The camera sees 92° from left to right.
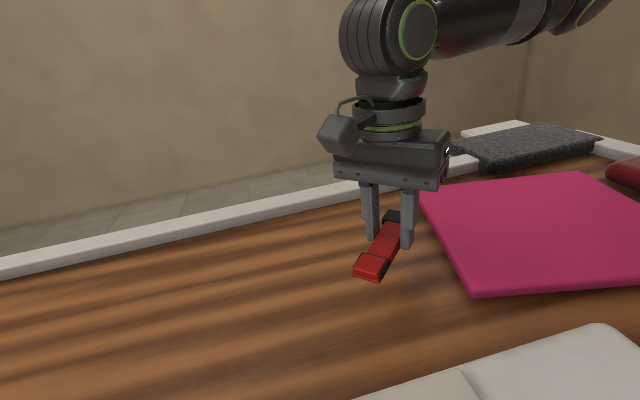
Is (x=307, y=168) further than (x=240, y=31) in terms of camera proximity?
Yes

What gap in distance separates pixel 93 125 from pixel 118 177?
1.346ft

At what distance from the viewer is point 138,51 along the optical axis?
2074 mm

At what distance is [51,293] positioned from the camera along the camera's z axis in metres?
0.454

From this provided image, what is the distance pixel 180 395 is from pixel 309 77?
7.803ft

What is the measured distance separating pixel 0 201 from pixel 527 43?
4.388 metres

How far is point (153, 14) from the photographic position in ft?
6.577

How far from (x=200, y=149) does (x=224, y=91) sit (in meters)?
0.493

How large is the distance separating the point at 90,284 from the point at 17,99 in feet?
7.979

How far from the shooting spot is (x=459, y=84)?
2.674 m

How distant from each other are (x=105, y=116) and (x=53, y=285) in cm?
218.6

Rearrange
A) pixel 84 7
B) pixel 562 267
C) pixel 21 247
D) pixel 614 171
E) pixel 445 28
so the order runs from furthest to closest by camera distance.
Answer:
1. pixel 21 247
2. pixel 84 7
3. pixel 614 171
4. pixel 562 267
5. pixel 445 28

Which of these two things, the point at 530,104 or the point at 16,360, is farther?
the point at 530,104

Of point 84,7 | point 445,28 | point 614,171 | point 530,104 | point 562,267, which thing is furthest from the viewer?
point 530,104

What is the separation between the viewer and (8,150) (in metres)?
2.162

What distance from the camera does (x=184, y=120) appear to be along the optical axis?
2323mm

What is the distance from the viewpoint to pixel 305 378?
11.38 inches

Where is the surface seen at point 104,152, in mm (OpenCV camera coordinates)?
(-1609, -355, 2300)

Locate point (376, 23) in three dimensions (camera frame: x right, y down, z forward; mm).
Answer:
(43, -134, 233)

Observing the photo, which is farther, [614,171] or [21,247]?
[21,247]

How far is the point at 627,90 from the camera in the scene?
203.8 centimetres

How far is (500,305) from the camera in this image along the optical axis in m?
0.330

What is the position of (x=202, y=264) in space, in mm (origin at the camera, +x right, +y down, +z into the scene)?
(-178, 98, 466)
